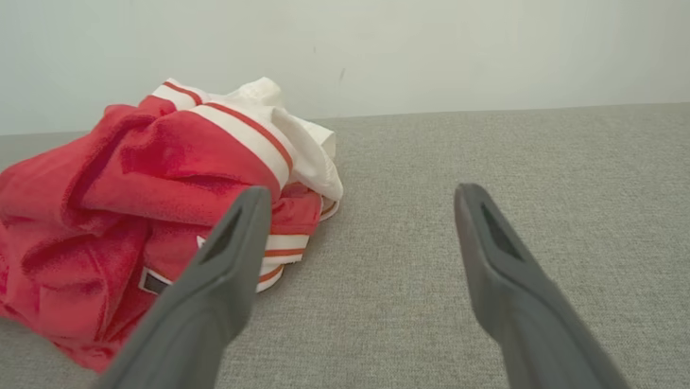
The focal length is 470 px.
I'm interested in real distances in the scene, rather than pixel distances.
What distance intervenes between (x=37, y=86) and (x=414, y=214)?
699 mm

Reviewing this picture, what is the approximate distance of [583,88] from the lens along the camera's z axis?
58.7cm

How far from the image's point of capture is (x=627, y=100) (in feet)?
1.914

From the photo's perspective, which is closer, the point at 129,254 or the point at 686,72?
the point at 129,254

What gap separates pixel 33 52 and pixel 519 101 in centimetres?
71.0

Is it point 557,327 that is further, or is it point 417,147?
point 417,147

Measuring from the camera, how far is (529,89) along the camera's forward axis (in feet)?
1.973

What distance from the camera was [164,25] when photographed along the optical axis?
651mm

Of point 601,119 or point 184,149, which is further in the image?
point 601,119

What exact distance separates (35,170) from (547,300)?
19.4cm

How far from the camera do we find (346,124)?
0.469 m

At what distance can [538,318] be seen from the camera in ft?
0.239

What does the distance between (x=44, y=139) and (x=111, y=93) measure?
20.4 centimetres

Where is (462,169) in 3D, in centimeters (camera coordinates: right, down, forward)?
(9.0, -1.9, 34.5)

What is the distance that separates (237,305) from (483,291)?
0.151ft

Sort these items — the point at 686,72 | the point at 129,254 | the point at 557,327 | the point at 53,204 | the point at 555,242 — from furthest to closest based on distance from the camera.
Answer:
the point at 686,72, the point at 555,242, the point at 129,254, the point at 53,204, the point at 557,327

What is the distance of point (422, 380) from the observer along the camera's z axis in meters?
0.206

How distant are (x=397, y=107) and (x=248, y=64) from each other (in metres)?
0.218

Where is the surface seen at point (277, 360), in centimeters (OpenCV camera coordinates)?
(-3.1, 7.9, 22.5)

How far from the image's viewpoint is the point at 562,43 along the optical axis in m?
0.566

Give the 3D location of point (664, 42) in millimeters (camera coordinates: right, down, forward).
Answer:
(401, -191, 541)

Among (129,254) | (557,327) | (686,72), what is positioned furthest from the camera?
(686,72)

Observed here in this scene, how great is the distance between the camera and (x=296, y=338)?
233mm
